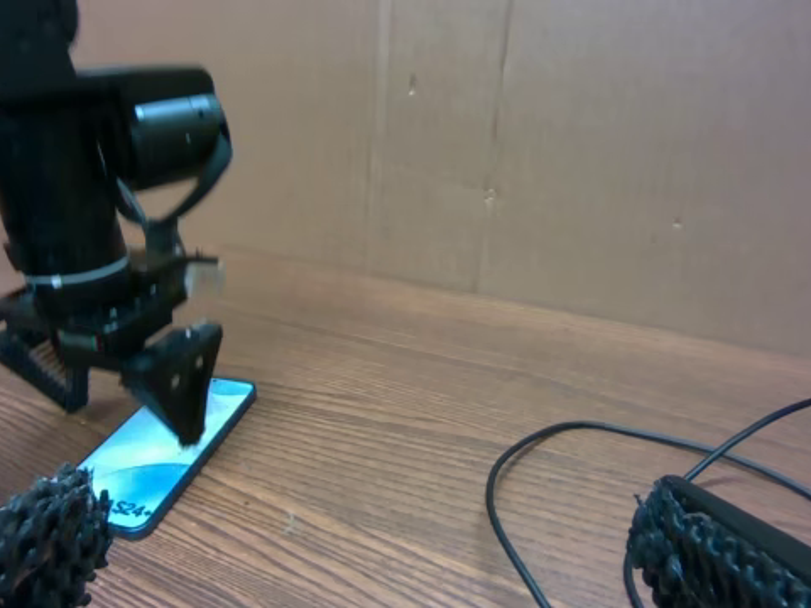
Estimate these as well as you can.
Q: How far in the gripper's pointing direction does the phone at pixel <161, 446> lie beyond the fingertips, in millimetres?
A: 226 mm
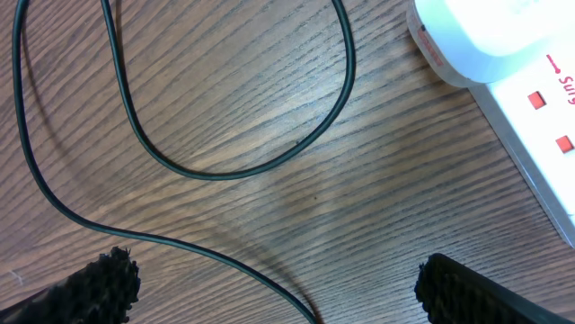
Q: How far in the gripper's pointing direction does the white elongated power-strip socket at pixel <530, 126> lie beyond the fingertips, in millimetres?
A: 49 mm
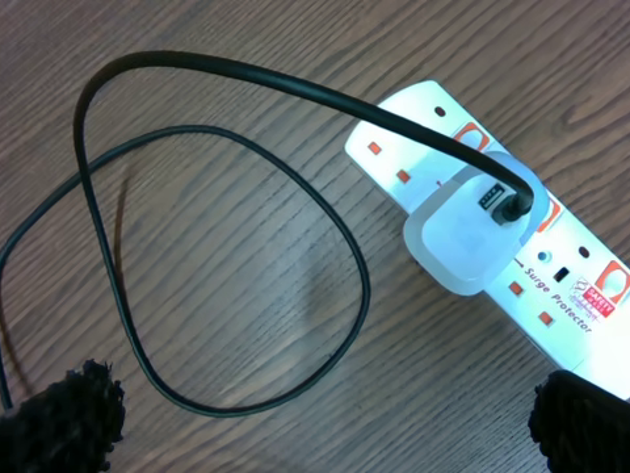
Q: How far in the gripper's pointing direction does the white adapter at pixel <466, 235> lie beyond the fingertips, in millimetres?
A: 112 mm
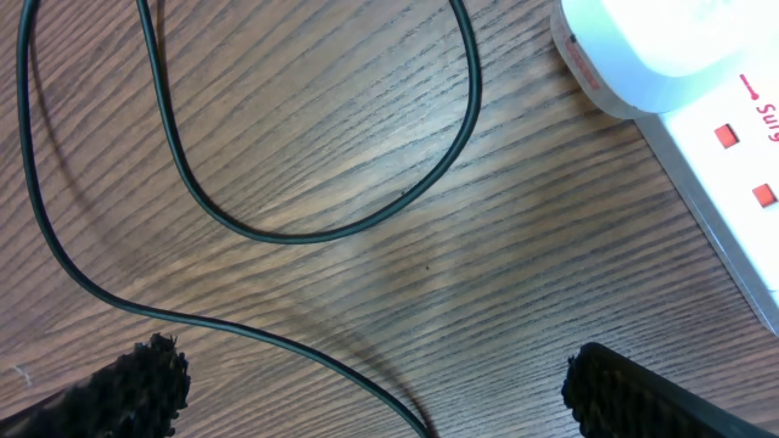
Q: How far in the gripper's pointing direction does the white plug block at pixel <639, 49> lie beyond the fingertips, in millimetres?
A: 35 mm
